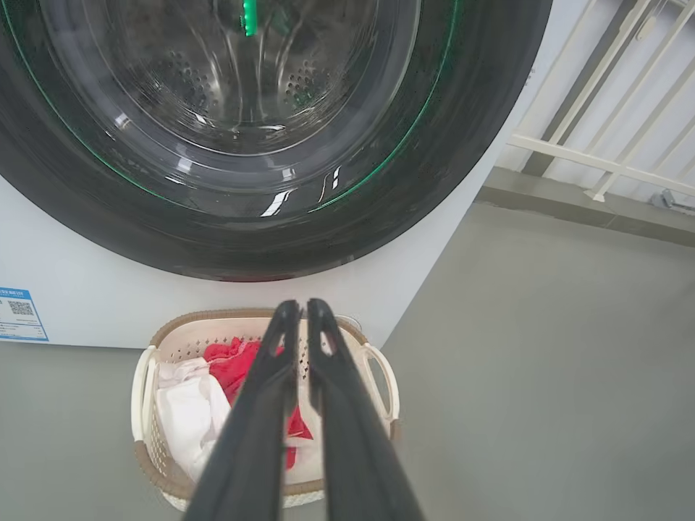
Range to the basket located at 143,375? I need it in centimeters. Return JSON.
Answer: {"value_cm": 35.4}
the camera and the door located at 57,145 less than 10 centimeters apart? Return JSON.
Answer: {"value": false}
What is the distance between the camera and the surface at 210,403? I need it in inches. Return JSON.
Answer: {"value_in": 14.4}
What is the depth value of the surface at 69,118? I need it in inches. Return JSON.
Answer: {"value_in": 10.6}
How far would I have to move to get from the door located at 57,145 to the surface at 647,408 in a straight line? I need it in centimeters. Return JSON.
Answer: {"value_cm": 107.3}
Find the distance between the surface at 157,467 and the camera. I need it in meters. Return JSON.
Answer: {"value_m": 0.314}
